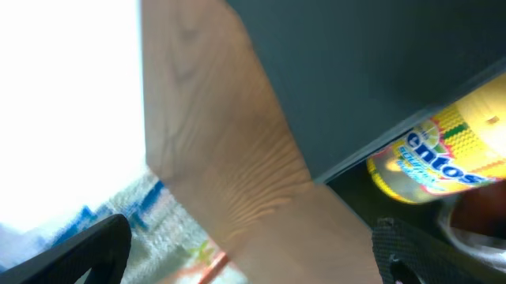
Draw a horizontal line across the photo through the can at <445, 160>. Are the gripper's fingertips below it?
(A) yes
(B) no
A
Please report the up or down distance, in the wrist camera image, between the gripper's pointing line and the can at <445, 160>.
0.005 m up
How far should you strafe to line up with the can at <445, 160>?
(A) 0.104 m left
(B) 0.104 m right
B
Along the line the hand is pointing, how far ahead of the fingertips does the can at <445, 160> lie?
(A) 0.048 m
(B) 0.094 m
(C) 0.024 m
A
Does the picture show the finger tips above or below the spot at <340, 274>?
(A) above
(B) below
A
